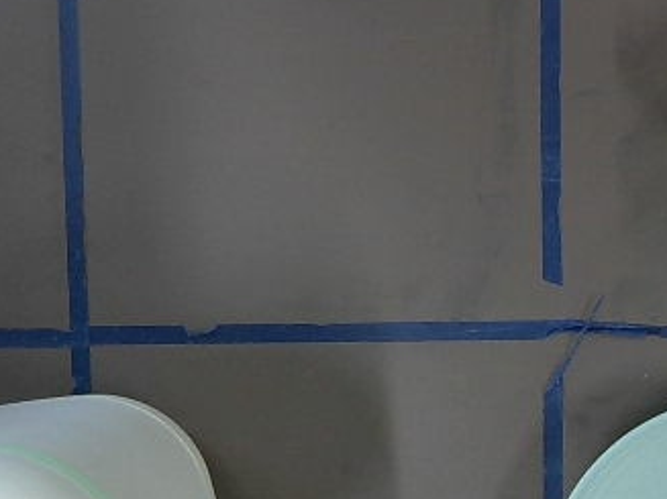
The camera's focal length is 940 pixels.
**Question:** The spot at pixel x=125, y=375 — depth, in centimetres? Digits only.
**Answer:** 50.0

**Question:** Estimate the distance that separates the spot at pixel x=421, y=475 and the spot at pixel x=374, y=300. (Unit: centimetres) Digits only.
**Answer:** 9.5

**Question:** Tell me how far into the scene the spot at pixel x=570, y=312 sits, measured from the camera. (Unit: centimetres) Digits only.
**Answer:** 47.1

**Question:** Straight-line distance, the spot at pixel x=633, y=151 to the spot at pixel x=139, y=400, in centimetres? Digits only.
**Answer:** 28.4

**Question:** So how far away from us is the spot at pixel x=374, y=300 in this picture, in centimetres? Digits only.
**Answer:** 48.3

